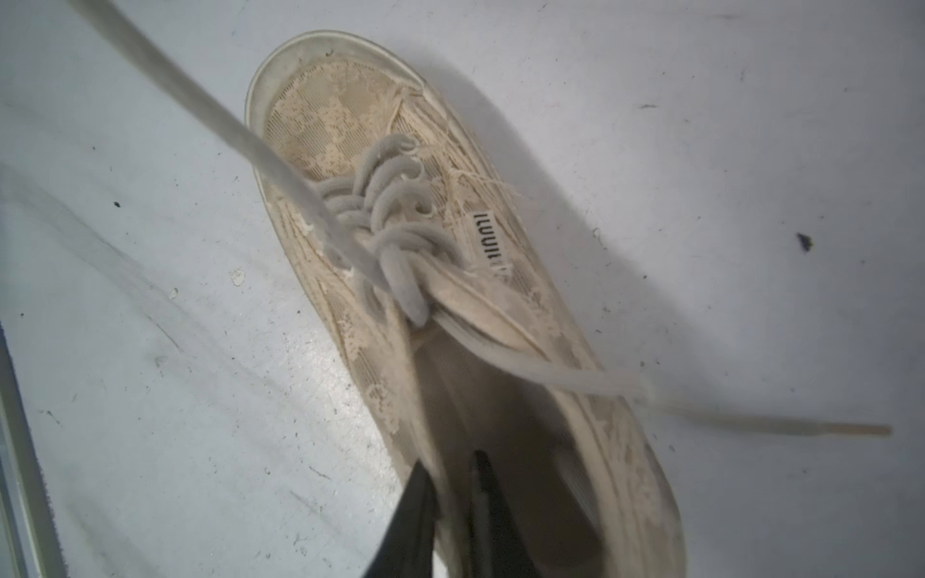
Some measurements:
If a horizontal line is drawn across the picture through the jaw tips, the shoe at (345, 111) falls above it.
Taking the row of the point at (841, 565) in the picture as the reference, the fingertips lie above it.
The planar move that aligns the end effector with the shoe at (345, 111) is 5 cm left and 9 cm up.
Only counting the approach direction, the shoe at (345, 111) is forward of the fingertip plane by 10 cm.
